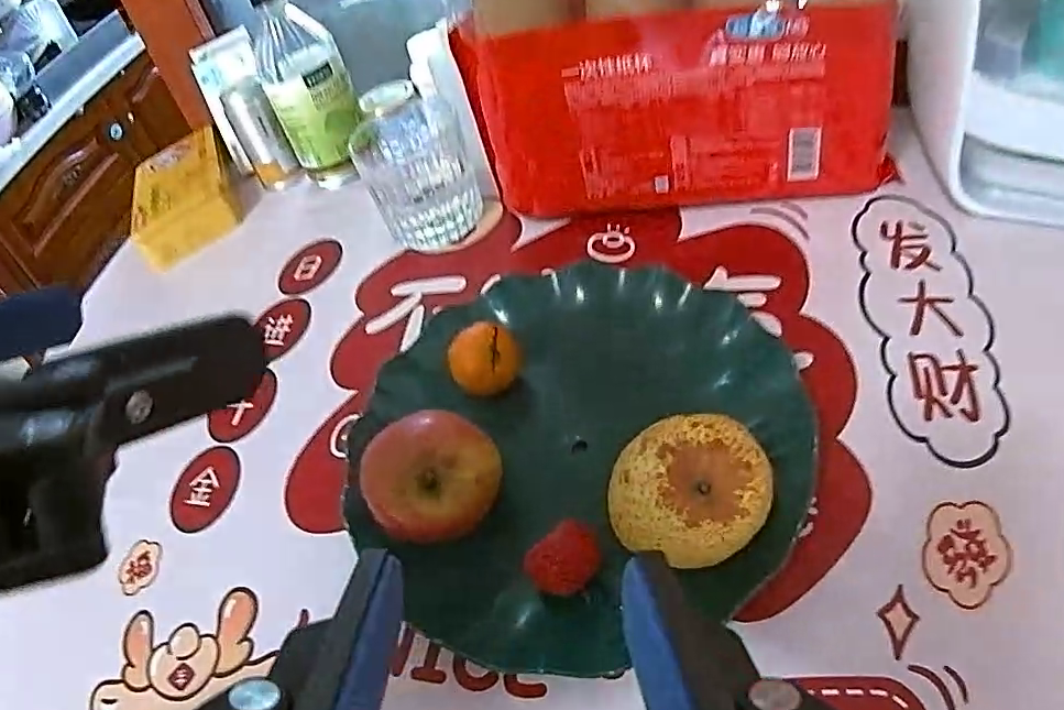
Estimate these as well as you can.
[INFO] the red apple seen at 431,471 real width (centimeters): 6.6
